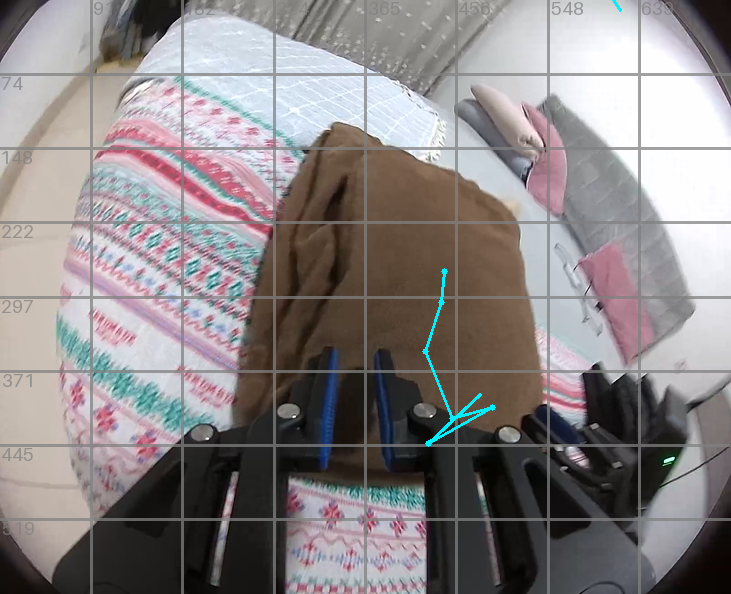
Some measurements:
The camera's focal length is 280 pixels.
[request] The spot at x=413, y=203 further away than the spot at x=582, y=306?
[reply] no
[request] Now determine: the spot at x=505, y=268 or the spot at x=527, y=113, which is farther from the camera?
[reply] the spot at x=527, y=113
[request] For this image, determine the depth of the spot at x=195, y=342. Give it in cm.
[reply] 14.9 centimeters
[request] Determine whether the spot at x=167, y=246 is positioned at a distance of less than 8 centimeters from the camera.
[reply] no
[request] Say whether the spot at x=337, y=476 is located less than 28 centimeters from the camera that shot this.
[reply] yes
